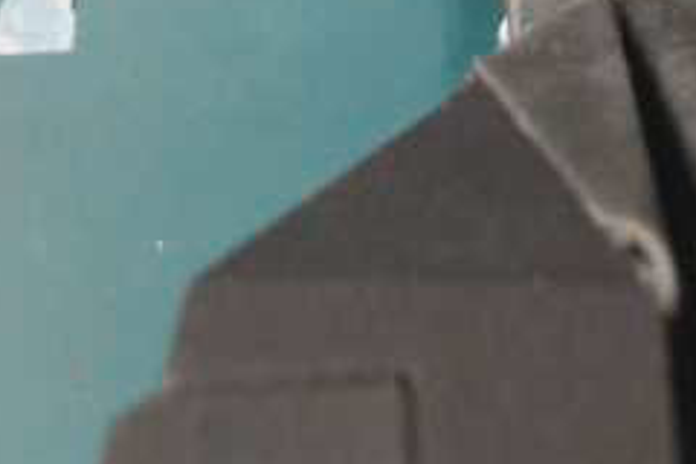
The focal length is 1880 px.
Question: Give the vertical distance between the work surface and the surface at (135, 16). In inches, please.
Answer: The surface at (135, 16) is 0.0 in above the work surface.

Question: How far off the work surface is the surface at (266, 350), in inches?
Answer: Measured up from the work surface, the surface at (266, 350) is at 5.3 in.

